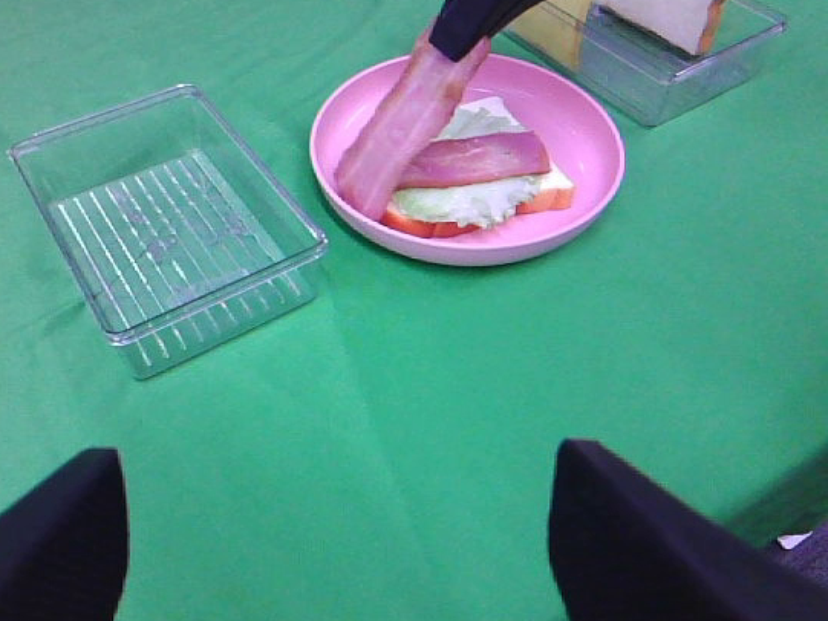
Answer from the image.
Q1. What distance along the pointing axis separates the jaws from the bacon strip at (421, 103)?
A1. 36.2 cm

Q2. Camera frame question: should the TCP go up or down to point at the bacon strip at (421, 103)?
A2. up

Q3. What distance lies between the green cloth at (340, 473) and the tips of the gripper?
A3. 27.8 cm

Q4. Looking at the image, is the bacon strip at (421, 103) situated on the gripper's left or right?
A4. right

